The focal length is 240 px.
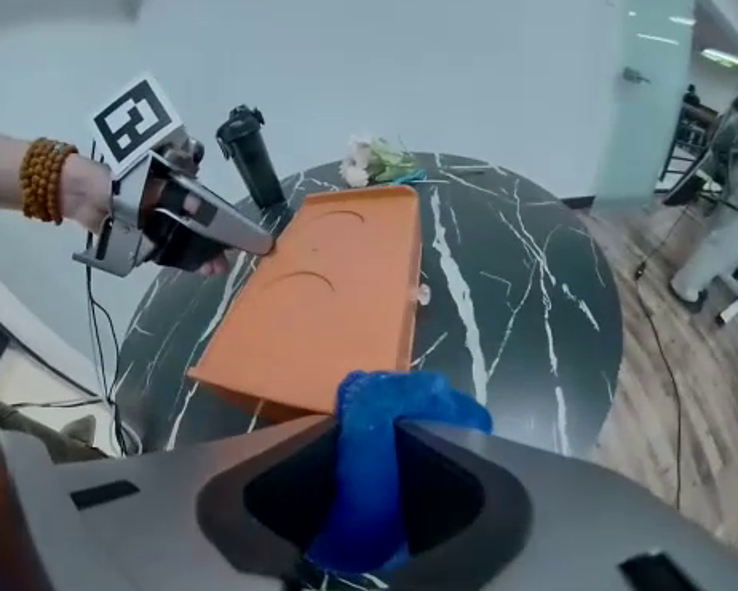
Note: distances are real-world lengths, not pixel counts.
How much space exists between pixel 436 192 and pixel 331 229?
10.17 inches

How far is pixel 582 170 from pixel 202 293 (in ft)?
6.81

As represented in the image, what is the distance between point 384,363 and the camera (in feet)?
0.47

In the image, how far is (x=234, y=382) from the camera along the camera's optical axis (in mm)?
149

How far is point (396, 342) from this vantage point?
0.15 metres

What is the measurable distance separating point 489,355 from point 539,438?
0.260 ft

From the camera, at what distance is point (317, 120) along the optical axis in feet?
3.10

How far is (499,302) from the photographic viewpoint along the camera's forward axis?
22.9 centimetres

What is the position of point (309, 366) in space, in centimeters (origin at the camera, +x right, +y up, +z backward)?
(-3.9, -4.6, -15.0)

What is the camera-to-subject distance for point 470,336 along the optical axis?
211mm

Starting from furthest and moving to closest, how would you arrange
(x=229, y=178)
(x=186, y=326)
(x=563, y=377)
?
(x=229, y=178) > (x=186, y=326) > (x=563, y=377)

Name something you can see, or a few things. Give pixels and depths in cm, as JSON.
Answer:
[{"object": "blue cloth", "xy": [395, 400], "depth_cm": 10.2}, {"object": "black bottle", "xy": [253, 155], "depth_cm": 43.5}]

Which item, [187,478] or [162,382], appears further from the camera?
[162,382]

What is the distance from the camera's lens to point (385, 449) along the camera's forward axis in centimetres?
9.3

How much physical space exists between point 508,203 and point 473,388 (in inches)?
12.44

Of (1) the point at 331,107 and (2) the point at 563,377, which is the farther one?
(1) the point at 331,107

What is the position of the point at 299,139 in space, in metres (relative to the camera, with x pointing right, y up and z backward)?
(-0.322, 0.724, -0.992)

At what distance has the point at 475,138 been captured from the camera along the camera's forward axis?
3.534 feet
